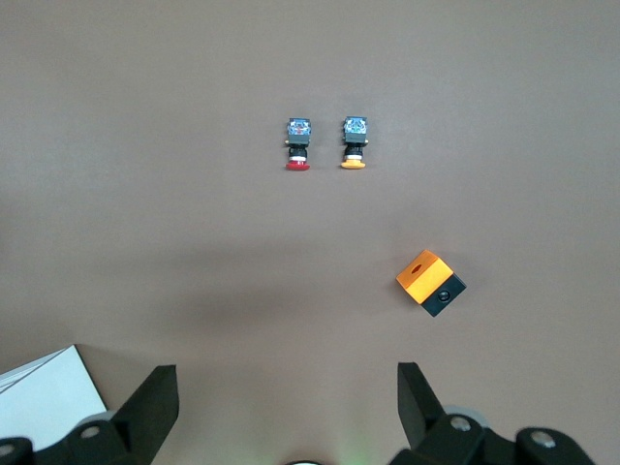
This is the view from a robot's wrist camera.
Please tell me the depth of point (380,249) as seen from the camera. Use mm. The camera is 641 millimeters from point (380,249).
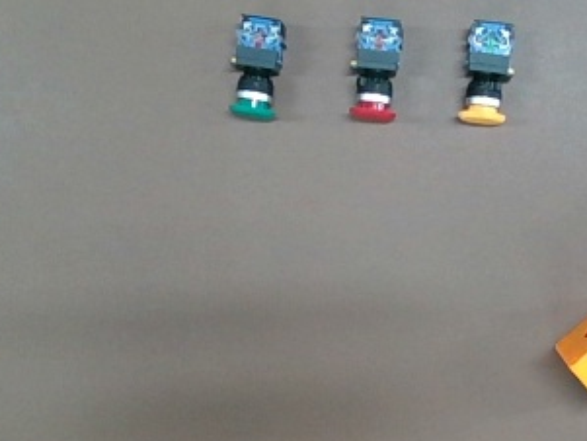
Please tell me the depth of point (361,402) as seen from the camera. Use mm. The camera is 662 millimeters from point (361,402).
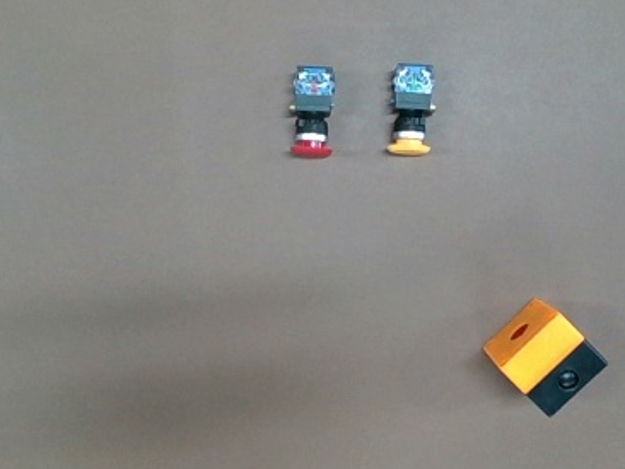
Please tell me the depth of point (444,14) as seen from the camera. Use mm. The camera is 609 millimeters from point (444,14).
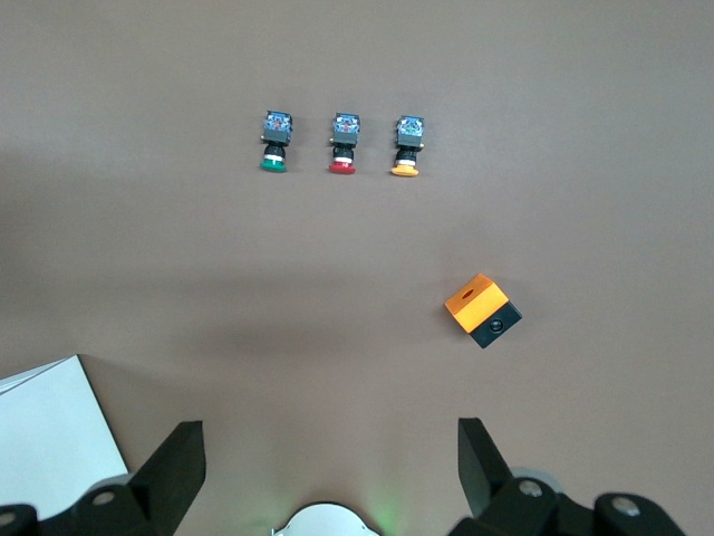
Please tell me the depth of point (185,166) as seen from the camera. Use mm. The camera is 629 millimeters from point (185,166).
